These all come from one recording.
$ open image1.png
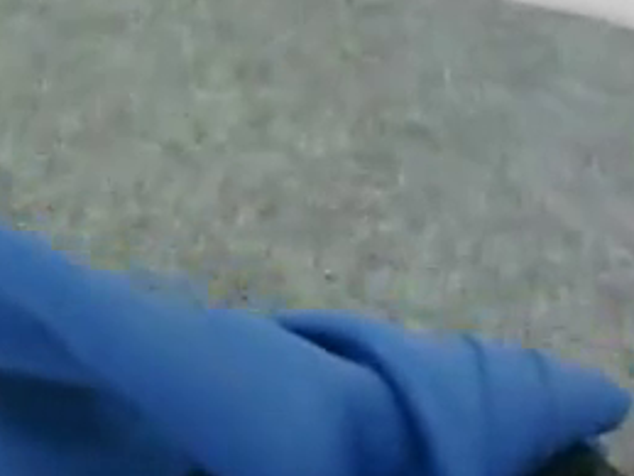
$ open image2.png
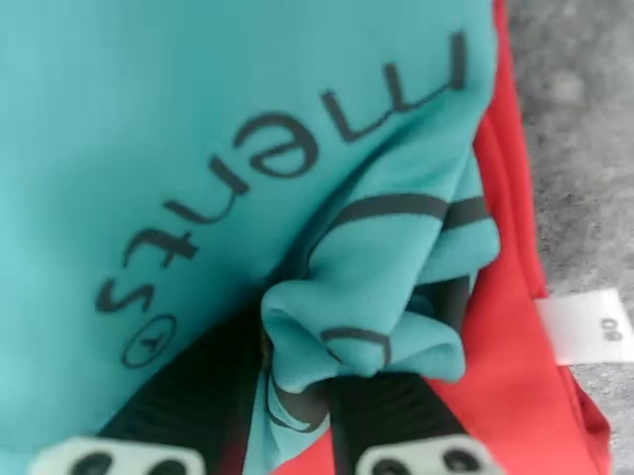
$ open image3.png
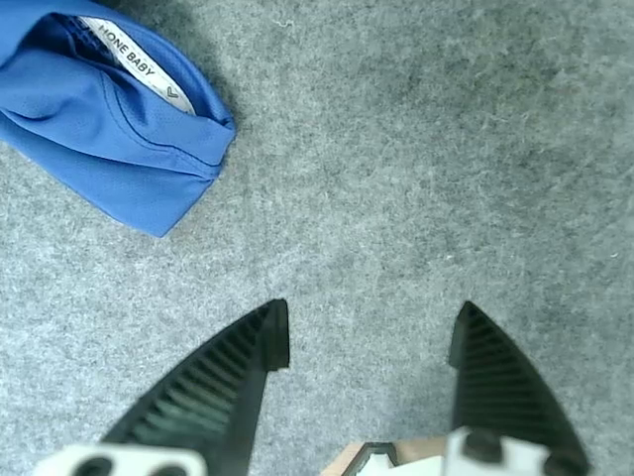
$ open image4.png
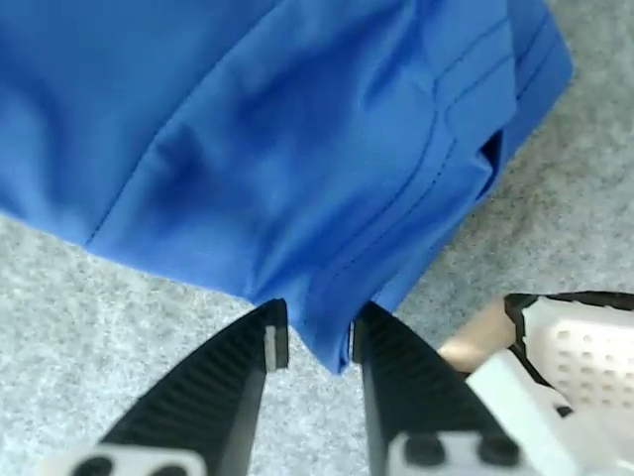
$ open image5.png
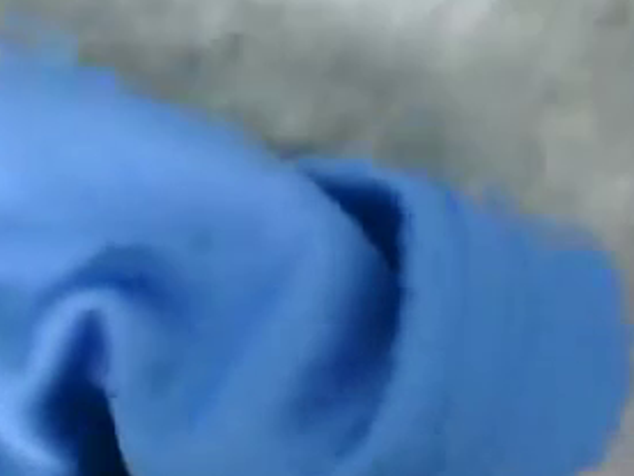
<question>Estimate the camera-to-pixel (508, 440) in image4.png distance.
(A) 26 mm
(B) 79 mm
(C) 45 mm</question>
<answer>B</answer>
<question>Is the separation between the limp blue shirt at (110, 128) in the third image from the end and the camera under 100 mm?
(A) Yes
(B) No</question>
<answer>B</answer>
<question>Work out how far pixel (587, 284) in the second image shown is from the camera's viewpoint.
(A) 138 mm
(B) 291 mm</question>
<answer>A</answer>
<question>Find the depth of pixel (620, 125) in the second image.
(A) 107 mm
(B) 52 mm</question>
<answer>A</answer>
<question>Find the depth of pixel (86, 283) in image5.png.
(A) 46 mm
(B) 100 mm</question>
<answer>B</answer>
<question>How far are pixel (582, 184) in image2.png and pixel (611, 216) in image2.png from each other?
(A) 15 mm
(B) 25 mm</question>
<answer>A</answer>
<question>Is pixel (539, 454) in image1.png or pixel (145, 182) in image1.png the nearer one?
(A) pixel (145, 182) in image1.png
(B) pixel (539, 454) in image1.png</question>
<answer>B</answer>
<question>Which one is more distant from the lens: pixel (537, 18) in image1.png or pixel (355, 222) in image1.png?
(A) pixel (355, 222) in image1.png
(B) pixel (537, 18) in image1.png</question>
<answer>B</answer>
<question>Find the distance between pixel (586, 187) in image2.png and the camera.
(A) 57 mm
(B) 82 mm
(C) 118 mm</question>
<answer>C</answer>
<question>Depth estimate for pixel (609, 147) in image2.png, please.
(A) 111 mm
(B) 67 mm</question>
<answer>A</answer>
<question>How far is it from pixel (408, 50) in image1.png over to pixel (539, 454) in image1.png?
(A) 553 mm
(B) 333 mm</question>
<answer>B</answer>
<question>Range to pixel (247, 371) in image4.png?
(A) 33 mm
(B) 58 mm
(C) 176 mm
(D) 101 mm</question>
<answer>D</answer>
